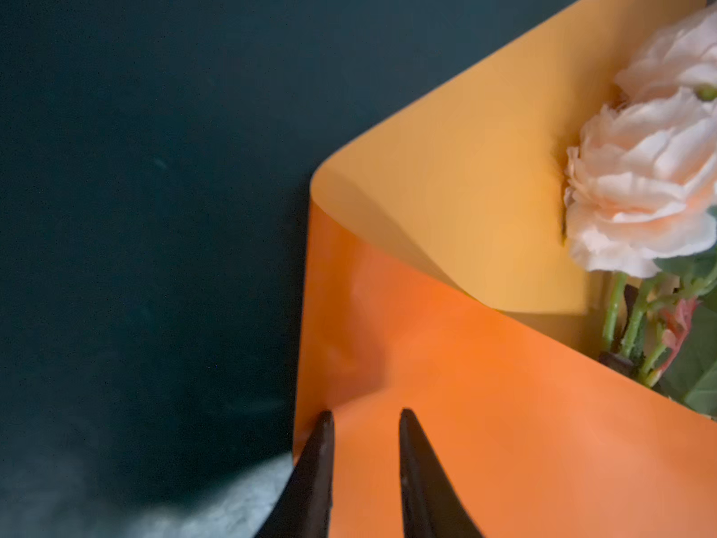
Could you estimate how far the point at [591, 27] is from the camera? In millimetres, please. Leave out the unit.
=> 136
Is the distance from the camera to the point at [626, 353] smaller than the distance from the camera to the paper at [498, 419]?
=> no
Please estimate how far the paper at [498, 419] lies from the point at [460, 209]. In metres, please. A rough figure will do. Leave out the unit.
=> 0.08
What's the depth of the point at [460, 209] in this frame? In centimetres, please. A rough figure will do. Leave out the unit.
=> 11
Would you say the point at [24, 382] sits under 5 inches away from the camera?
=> yes
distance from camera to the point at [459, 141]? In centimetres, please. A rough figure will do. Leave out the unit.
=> 11
